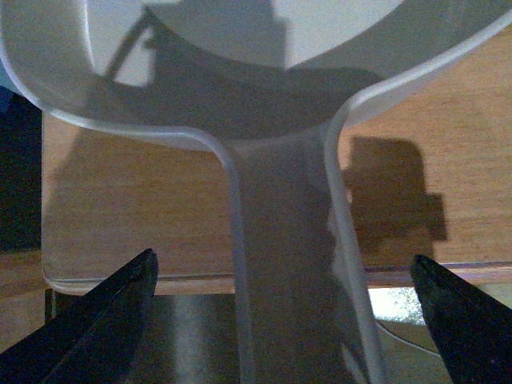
<question>Say whether the dustpan at pixel (241, 105) is left of the gripper. Reply YES or NO.</question>
<answer>YES</answer>
<question>Guess how far the dustpan at pixel (241, 105) is from the lens. (Unit: meters) Tell me briefly.</question>
<answer>I'd estimate 0.158 m.</answer>
